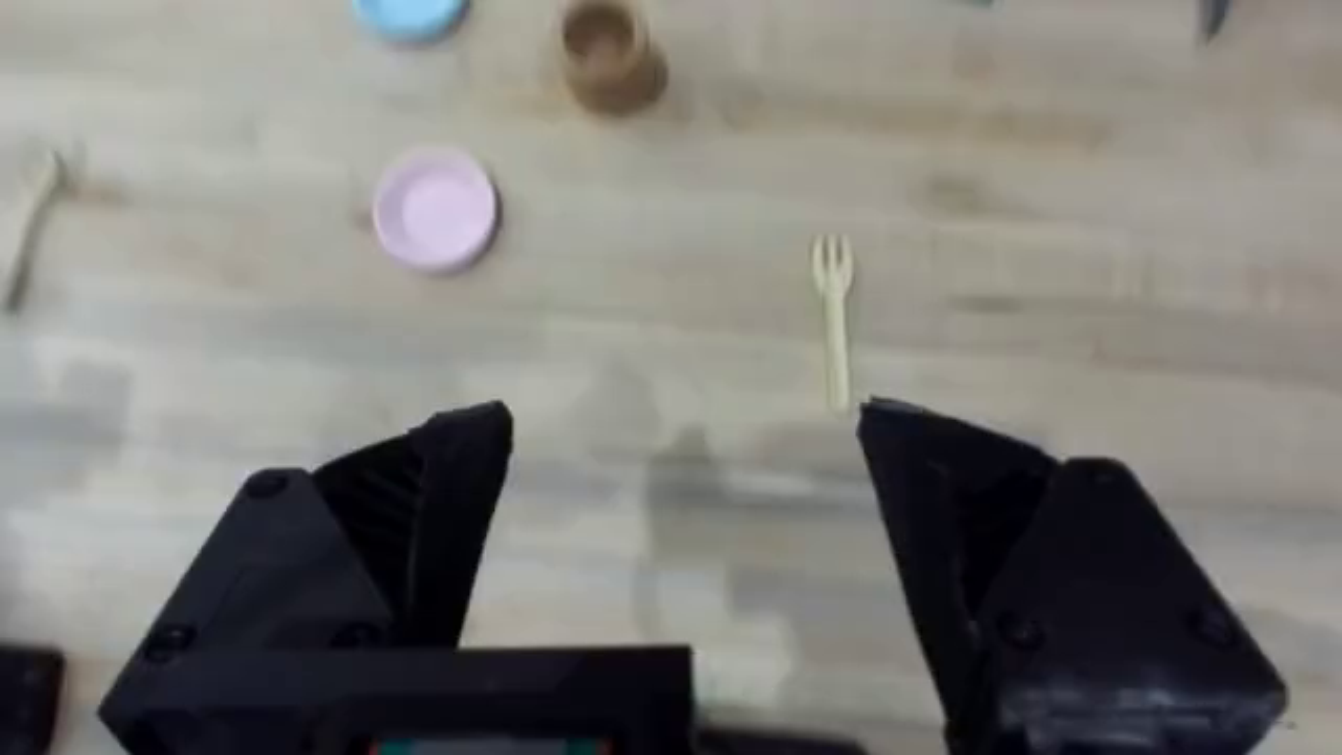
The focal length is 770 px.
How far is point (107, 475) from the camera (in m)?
0.488
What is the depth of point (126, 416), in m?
0.492
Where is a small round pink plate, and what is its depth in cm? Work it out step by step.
Location: (435, 206)
Opposite edges: (374, 210), (498, 210)
Size in the image = 498 - 374 = 124 px
Physical size ≈ 8.0 cm
Depth = focal length × physical size / size in the image = 770 × 8.0 / 124 = 49.7 cm
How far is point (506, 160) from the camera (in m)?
0.506
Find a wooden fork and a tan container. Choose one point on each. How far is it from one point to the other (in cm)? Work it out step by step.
Wooden fork: pixel (831, 250), depth ≈ 49.0 cm
Tan container: pixel (613, 55), depth ≈ 49.3 cm
Difference across the image ≈ 18.8 cm
Depth difference = 49.3 - 49.0 = 0.3 cm
Distance = √(difference across the image² + depth difference²) = √(18.8² + 0.3²) = 18.8 cm
